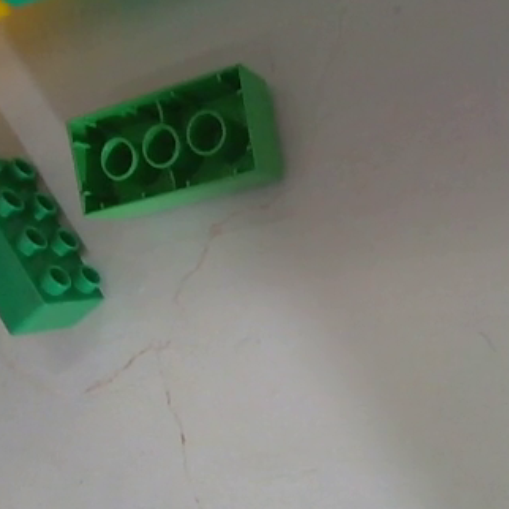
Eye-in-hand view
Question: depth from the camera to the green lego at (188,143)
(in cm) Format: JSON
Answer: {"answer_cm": 18.6}

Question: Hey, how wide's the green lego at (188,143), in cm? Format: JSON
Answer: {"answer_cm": 3.4}

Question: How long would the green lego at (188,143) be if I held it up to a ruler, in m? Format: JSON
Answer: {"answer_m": 0.066}

